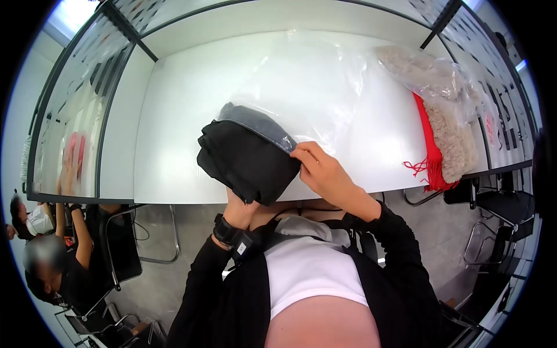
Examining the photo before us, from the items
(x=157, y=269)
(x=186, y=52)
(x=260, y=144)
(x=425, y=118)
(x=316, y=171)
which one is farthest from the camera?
(x=157, y=269)

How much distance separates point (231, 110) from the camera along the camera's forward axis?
348mm

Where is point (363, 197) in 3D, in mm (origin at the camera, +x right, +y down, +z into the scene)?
(151, 42, 272)

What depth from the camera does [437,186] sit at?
1.076ft

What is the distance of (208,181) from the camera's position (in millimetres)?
373

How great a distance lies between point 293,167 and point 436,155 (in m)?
0.394

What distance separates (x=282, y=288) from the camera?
0.192 meters

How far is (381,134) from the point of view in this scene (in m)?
0.356

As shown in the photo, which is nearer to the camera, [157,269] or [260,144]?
[260,144]

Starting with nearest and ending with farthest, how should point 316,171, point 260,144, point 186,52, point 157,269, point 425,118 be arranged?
point 316,171 → point 260,144 → point 425,118 → point 186,52 → point 157,269

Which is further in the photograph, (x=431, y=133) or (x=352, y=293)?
(x=431, y=133)

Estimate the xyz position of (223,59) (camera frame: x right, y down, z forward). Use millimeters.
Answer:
(-141, -317, 415)

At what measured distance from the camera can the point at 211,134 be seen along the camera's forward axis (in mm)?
300

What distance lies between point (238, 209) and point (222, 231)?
2.08 inches

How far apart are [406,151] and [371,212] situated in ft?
0.705

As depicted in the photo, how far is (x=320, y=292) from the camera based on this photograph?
0.578ft

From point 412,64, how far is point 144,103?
2.635ft

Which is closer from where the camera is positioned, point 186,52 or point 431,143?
point 431,143

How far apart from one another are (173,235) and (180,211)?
182mm

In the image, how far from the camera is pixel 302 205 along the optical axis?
0.628 meters

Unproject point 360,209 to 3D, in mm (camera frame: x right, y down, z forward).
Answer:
(144, 63, 269)

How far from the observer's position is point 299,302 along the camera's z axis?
0.557ft

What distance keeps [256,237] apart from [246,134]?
0.184m
